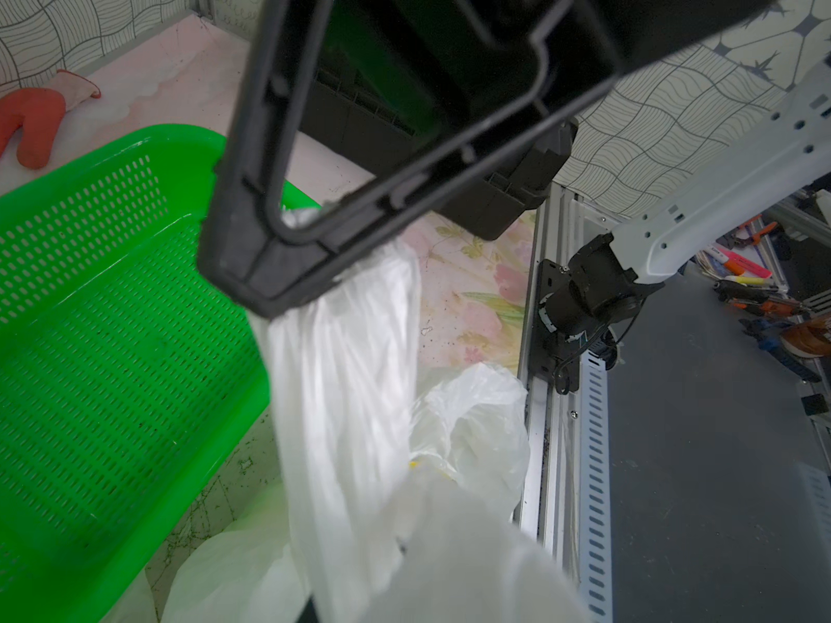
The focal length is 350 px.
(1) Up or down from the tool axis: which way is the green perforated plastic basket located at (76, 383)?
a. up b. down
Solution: b
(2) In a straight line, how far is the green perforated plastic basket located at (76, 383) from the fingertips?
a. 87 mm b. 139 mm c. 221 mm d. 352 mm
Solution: d
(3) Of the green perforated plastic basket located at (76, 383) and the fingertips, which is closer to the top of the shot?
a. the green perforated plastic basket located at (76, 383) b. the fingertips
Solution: a
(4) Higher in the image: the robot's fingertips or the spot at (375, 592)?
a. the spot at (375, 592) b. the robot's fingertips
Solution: b
